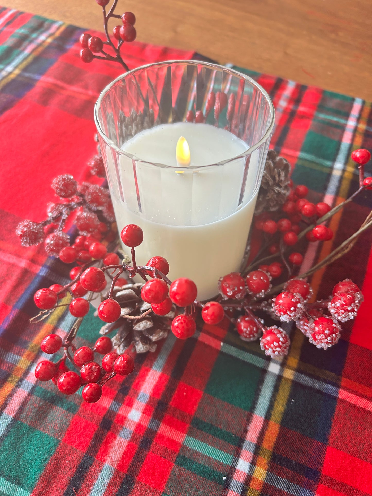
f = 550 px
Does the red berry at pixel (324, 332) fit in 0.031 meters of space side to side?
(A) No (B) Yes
B
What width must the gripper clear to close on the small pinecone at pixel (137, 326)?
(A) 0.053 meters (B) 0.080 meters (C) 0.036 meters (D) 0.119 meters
C
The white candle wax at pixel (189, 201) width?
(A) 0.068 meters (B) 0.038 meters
A
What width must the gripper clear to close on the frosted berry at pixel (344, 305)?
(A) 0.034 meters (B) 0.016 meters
B
